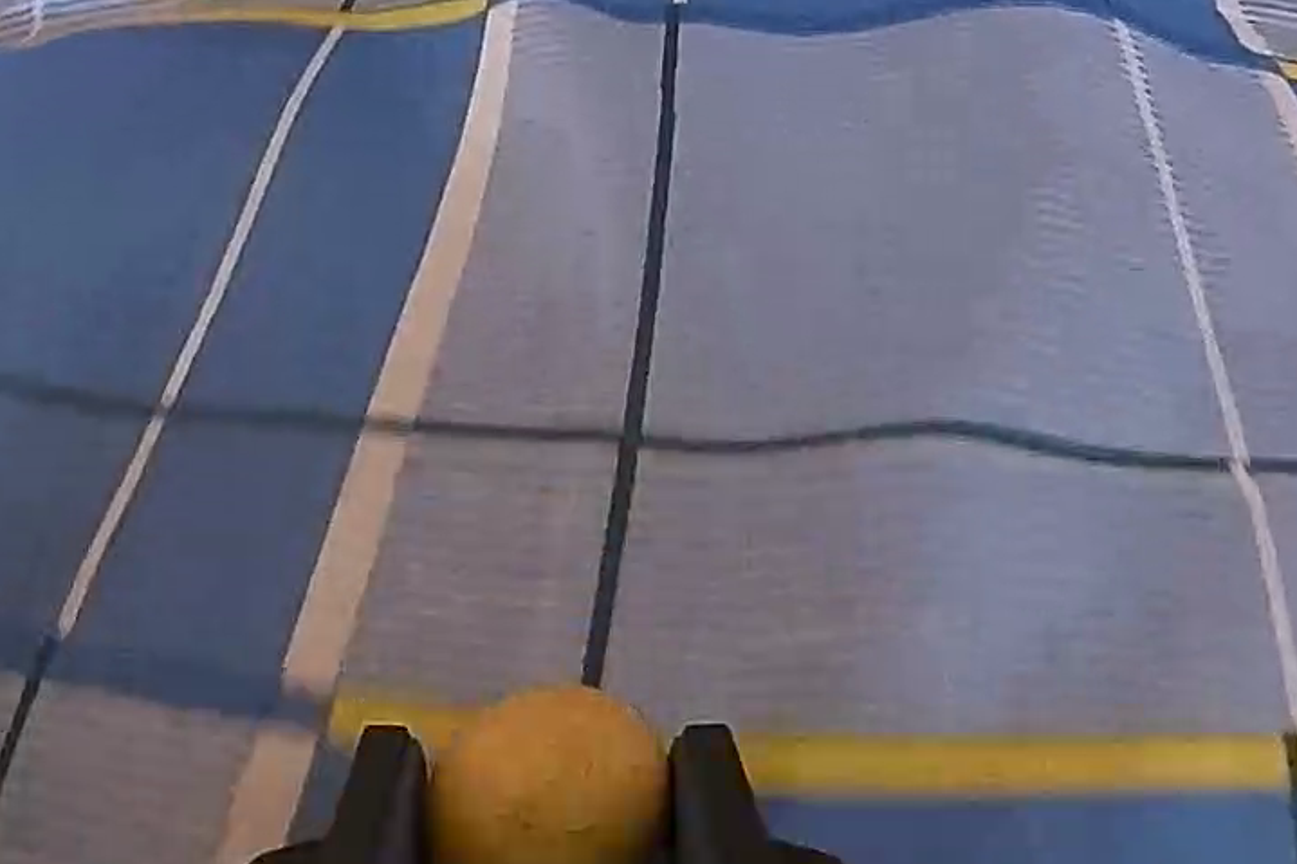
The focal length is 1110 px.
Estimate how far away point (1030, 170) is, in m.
0.17
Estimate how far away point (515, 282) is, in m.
0.18
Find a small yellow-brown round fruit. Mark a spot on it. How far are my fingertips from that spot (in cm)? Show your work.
Where the fingertips would meet: at (552, 764), depth ≈ 12.9 cm
Small yellow-brown round fruit: at (551, 810), depth ≈ 10.2 cm
Forward = object depth - fingertip depth = 10.2 - 12.9 = -2.7 cm
Right of the fingertips ≈ 0.0 cm
Down from the fingertips ≈ -0.3 cm
Distance = √(forward² + right² + down²) = √((-2.7)² + 0.0² + (-0.3)²) = 2.7 cm
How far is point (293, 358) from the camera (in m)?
0.18
